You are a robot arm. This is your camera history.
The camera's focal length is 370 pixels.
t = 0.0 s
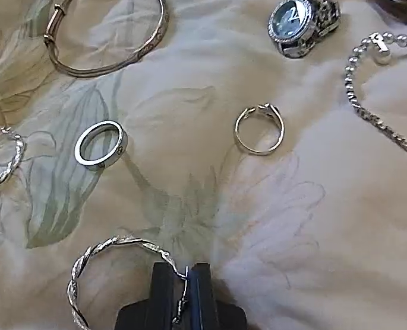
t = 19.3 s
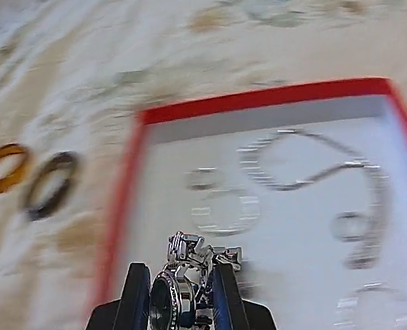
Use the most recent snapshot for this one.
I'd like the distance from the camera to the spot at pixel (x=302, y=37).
The depth at the spot at pixel (x=302, y=37) is 0.392 m.
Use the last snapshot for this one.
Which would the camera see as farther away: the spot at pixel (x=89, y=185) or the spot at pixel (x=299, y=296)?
Checking the spot at pixel (x=89, y=185) against the spot at pixel (x=299, y=296), the farther from the camera turns out to be the spot at pixel (x=89, y=185).
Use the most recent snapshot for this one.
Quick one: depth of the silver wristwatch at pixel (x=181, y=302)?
Measured from the camera, the silver wristwatch at pixel (x=181, y=302) is 0.107 m away.
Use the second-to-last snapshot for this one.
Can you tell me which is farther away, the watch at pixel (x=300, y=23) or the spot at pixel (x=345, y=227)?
Of the watch at pixel (x=300, y=23) and the spot at pixel (x=345, y=227), the more distant from the viewpoint is the watch at pixel (x=300, y=23).
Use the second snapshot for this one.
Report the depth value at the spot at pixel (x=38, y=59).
From where the picture was taken, the spot at pixel (x=38, y=59) is about 0.524 m away.
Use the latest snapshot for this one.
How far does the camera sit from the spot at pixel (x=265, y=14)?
Measured from the camera, the spot at pixel (x=265, y=14) is 0.462 m away.
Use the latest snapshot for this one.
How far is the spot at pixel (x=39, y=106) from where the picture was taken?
The depth of the spot at pixel (x=39, y=106) is 0.456 m.
